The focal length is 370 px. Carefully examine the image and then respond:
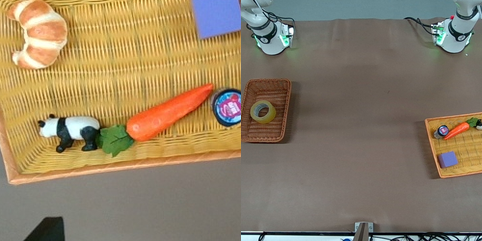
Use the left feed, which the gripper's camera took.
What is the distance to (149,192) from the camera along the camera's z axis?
0.607m

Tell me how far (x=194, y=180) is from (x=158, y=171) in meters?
0.059

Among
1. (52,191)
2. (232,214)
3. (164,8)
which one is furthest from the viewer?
(52,191)

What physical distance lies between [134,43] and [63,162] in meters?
0.205

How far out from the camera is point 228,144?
53.5 centimetres

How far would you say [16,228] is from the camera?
0.655m

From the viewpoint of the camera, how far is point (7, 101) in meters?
0.577

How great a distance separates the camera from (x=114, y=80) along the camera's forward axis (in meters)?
0.582

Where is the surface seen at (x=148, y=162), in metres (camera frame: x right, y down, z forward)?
(0.040, 0.059, 0.535)

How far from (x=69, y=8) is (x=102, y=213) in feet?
1.066

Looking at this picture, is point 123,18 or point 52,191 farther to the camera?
point 52,191

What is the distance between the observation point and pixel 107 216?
626mm

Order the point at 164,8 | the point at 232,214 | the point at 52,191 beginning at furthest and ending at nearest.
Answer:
1. the point at 52,191
2. the point at 232,214
3. the point at 164,8

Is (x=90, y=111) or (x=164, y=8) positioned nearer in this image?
(x=164, y=8)

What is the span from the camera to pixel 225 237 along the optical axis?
59.7 centimetres

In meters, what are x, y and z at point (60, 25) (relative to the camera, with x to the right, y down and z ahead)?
(-0.083, -0.134, 0.547)

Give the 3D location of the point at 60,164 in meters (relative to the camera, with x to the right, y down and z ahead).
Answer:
(-0.085, 0.063, 0.579)

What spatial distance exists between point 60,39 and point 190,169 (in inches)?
10.87

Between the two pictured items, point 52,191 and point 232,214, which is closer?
point 232,214

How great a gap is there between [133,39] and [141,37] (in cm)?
1.2

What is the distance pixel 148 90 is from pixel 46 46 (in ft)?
0.513

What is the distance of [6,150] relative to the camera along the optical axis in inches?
22.52

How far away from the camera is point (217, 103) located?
18.75 inches
